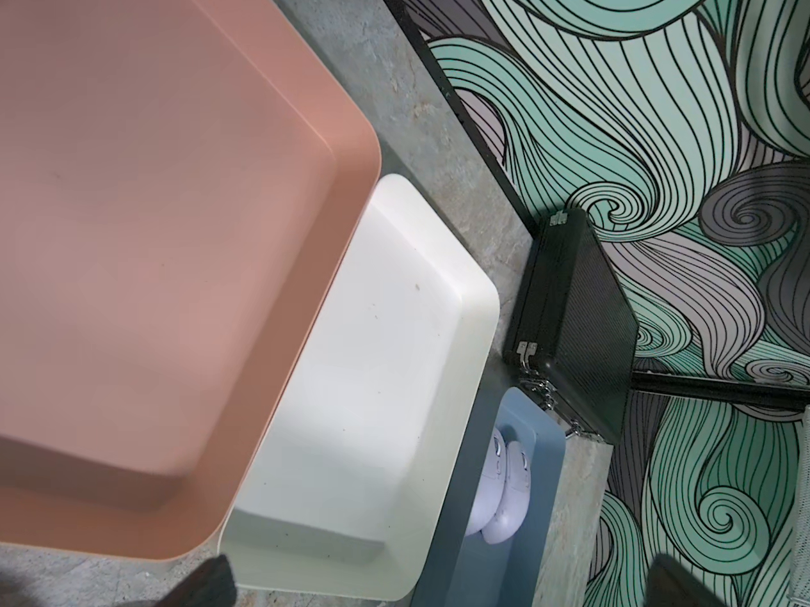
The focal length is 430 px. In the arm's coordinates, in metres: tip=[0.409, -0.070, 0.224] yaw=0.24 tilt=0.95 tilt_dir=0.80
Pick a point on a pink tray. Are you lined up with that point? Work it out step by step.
Pink tray: at (106, 157)
Spot straight below the gripper: (138, 422)
Gap right in the image ≈ -0.013 m
Gap up in the image ≈ 0.129 m
Image right, in the arm's axes = (cos(yaw), sin(yaw)) = (cos(0.24), sin(0.24)) = (0.971, 0.238)
Image up, in the arm's axes = (-sin(yaw), cos(yaw)) = (-0.238, 0.971)
Move = gap right × image right + gap up × image up = -0.013 × (0.971, 0.238) + 0.129 × (-0.238, 0.971) = (-0.043, 0.122) m
Goal = tip + move = (0.409, -0.070) + (-0.043, 0.122) = (0.366, 0.052) m
Length of the move = √((-0.043)² + 0.122²) = 0.129 m
Lined up (within 0.02 m)? 0.129 ≥ 0.02, so no
